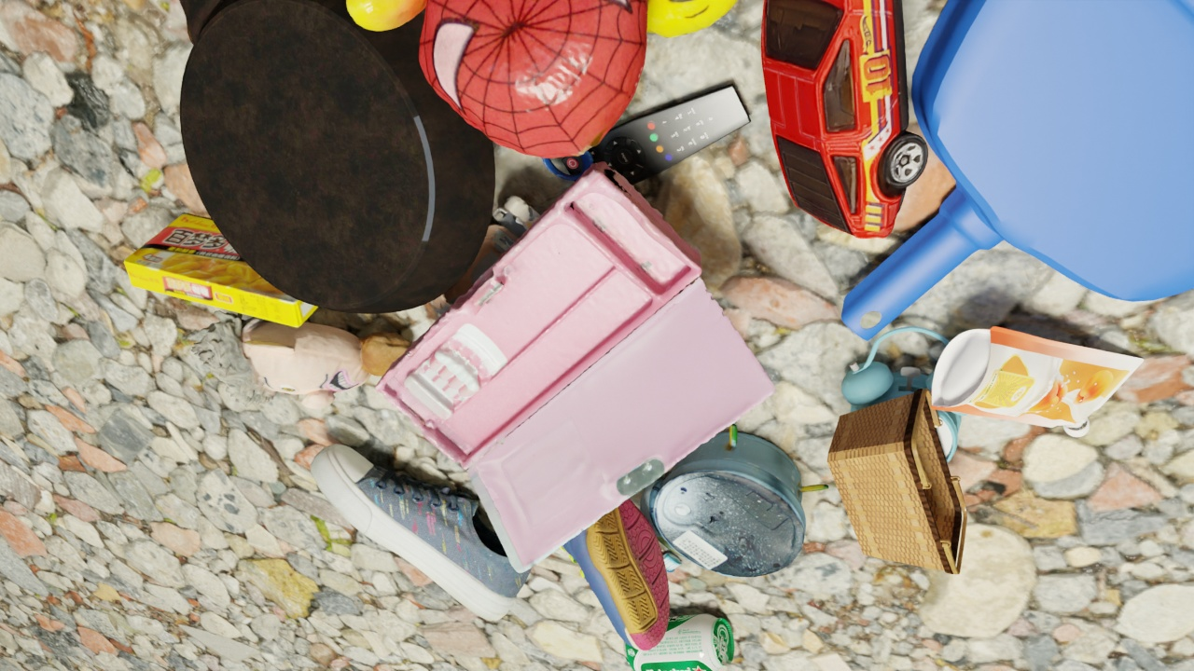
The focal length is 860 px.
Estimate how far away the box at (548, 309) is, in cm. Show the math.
Edges: (416, 417), (656, 213)
True size ≈ 22.3 cm
Size in the image = √((656 - 416)² + (417 - 213)²) = 315 px
Distance from the camera = focal length × true size / size in the image = 860 × 22.3 / 315 = 60.9 cm
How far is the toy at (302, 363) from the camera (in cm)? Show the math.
Edges: (221, 357), (386, 370)
True size ≈ 13.6 cm
Size in the image = √((386 - 221)² + (370 - 357)²) = 166 px
Distance from the camera = focal length × true size / size in the image = 860 × 13.6 / 166 = 70.5 cm
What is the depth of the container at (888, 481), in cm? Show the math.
Edges: (891, 399), (951, 573)
True size ≈ 12.2 cm
Size in the image = √((951 - 891)² + (573 - 399)²) = 184 px
Distance from the camera = focal length × true size / size in the image = 860 × 12.2 / 184 = 57.0 cm
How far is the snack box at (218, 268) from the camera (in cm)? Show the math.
Edges: (126, 258), (318, 308)
True size ≈ 15.6 cm
Size in the image = √((318 - 126)² + (308 - 258)²) = 198 px
Distance from the camera = focal length × true size / size in the image = 860 × 15.6 / 198 = 67.8 cm
